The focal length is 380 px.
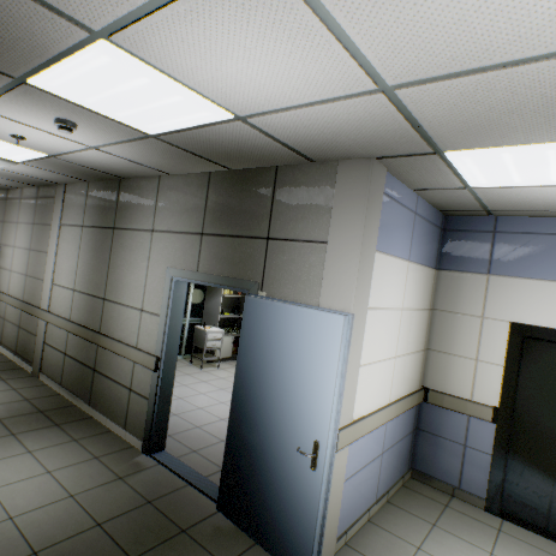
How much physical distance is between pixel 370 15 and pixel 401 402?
3761 millimetres

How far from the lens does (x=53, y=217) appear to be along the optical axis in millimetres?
6352

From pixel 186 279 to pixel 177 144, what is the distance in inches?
59.8

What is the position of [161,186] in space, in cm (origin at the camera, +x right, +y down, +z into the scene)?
(-145, -114, 465)

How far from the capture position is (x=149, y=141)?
10.8 ft

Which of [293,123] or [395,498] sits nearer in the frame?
[293,123]

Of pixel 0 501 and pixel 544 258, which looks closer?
pixel 0 501

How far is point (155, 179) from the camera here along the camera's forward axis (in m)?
4.73

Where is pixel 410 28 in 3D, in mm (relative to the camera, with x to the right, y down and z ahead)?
(498, -956, 1480)

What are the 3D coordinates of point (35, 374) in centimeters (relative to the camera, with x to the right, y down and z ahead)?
(-414, 162, 631)

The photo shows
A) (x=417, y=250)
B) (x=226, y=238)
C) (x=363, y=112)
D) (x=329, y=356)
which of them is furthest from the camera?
(x=417, y=250)

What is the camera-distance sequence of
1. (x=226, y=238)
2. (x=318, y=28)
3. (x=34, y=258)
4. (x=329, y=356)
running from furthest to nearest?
(x=34, y=258), (x=226, y=238), (x=329, y=356), (x=318, y=28)

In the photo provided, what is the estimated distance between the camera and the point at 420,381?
4.91 meters

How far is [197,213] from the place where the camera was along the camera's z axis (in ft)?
13.9

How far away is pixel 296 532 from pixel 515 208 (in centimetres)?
370

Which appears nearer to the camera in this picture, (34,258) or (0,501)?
(0,501)

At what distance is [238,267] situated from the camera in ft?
12.5

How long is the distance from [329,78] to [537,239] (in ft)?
11.8

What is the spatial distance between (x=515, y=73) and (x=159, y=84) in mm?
1798

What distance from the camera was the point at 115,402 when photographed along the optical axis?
16.1 ft

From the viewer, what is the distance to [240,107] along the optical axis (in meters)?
2.37

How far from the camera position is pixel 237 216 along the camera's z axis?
3.87m

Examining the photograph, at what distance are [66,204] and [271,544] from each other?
5694 mm
